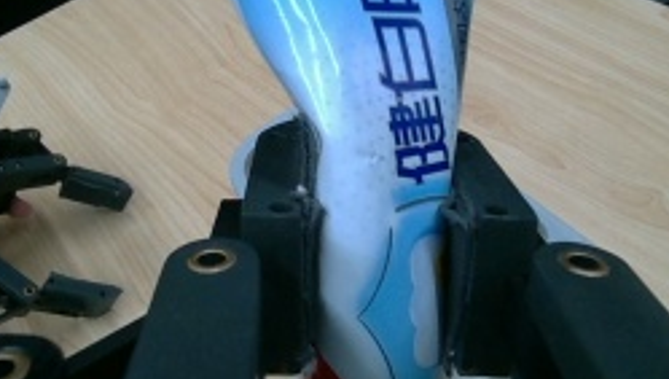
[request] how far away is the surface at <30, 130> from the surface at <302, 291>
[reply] Roughly 31.2 cm.
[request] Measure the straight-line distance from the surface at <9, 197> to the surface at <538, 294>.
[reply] Around 34.5 cm, point to point.
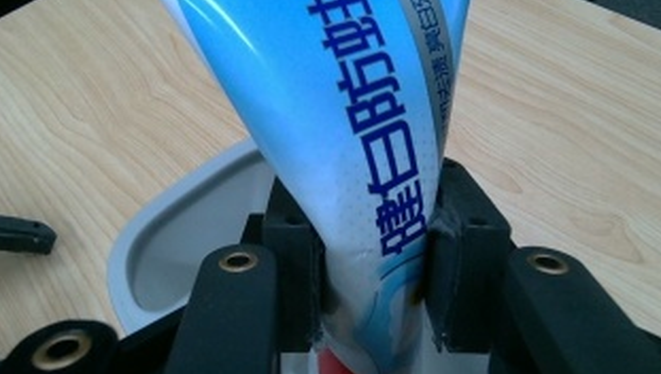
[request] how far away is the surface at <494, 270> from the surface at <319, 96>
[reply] Roughly 4.1 cm.
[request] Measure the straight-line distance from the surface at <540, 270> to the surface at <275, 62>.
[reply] Around 5.2 cm, point to point.
